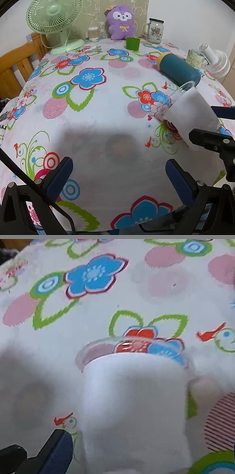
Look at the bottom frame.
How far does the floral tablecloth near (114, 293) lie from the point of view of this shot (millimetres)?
Approx. 279 mm.

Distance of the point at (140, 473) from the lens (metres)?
Approx. 0.108 m.

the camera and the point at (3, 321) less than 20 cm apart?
No.

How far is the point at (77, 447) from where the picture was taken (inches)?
Approx. 7.2 in.

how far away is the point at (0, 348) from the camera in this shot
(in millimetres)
Approx. 277 mm.

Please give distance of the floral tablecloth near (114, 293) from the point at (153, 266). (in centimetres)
Approx. 6.3 cm.

